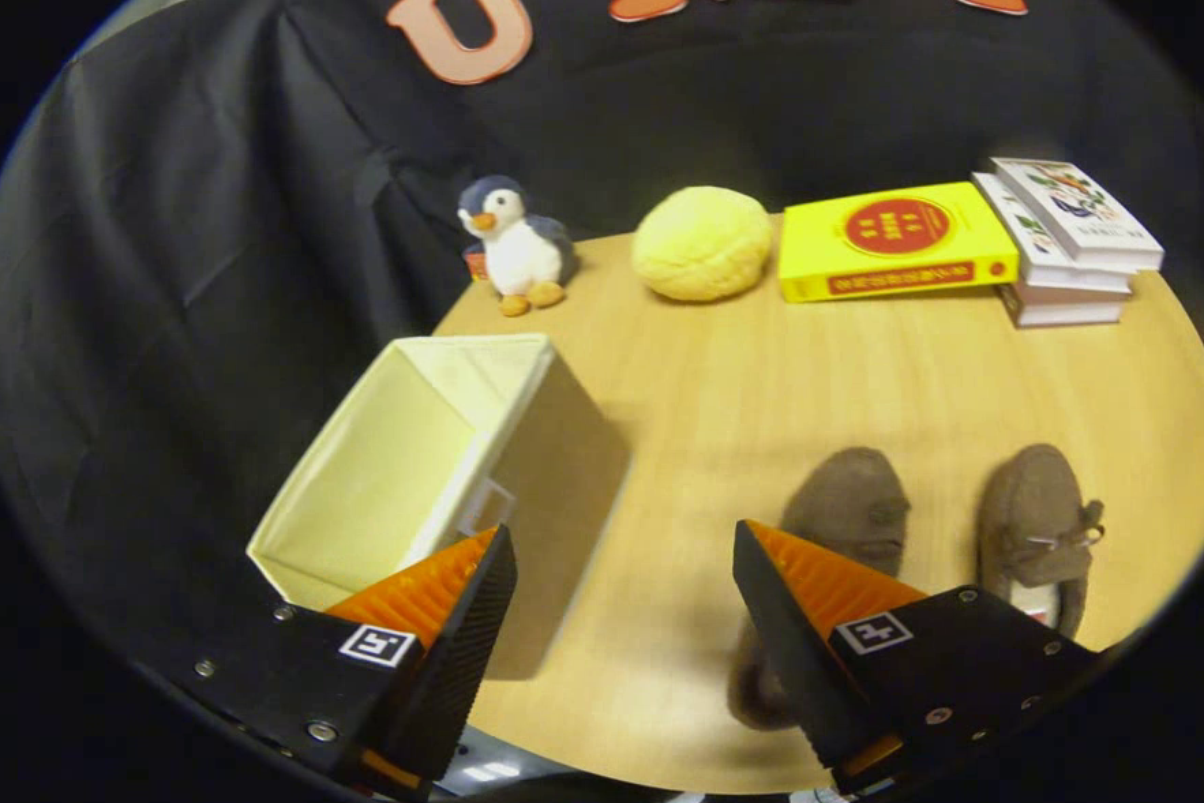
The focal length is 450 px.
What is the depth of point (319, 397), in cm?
82.8
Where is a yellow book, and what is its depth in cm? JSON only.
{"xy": [912, 239], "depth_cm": 40.1}
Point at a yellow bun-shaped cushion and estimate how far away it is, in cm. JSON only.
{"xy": [700, 246], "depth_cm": 47.2}
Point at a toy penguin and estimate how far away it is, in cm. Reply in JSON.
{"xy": [531, 252], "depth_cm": 61.7}
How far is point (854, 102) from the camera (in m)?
0.50
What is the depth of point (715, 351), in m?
0.47
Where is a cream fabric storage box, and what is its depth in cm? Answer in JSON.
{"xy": [501, 460], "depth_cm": 24.3}
